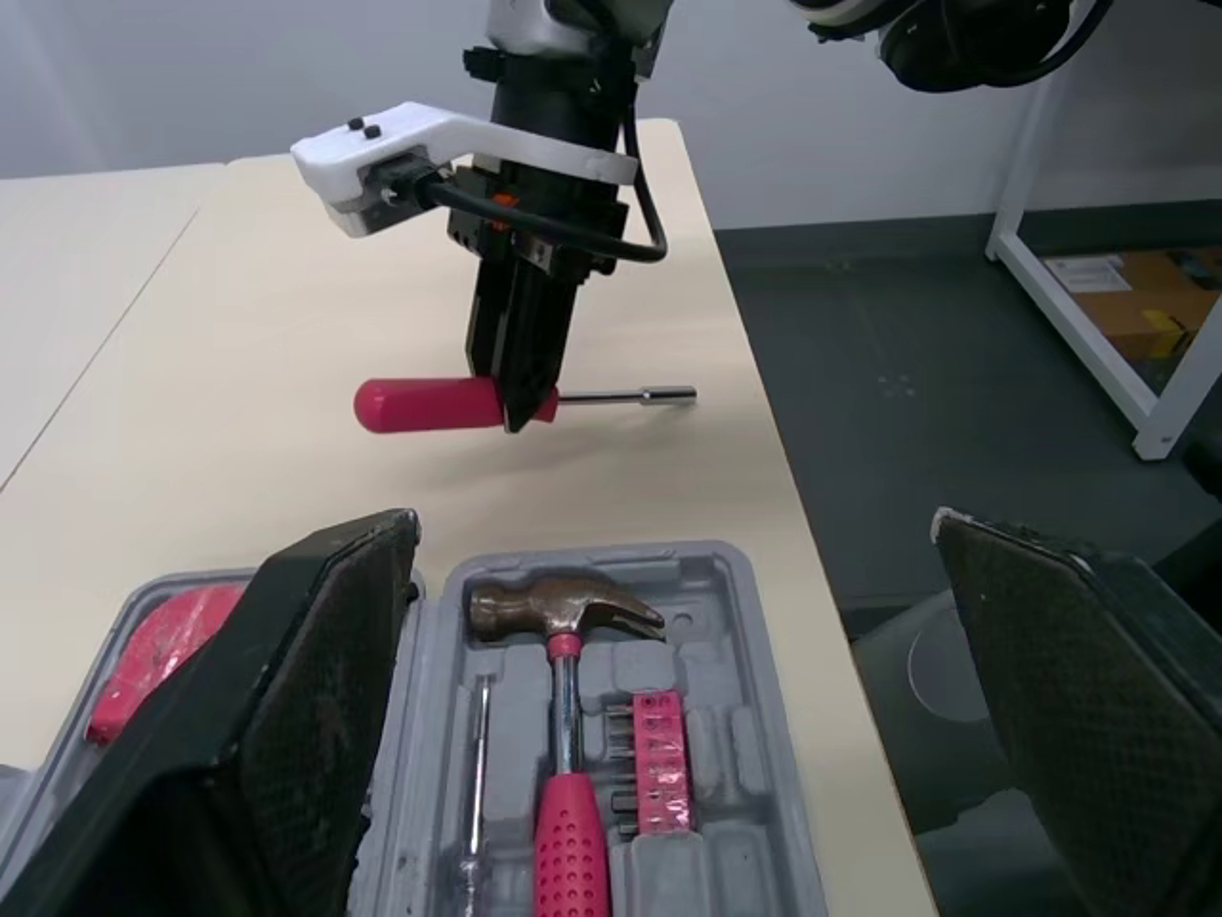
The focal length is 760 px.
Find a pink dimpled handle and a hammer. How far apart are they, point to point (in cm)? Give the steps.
Pink dimpled handle: at (569, 845), depth ≈ 22.1 cm
Hammer: at (558, 610), depth ≈ 27.9 cm
Gap across the image ≈ 5.8 cm
Depth gap = 27.9 − 22.1 = 5.8 cm
Distance = √(gap across the image² + depth gap²) = √(5.8² + 5.8²) = 8.2 cm
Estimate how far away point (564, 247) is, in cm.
25.8
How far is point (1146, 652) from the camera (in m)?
0.064
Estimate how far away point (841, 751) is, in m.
0.250
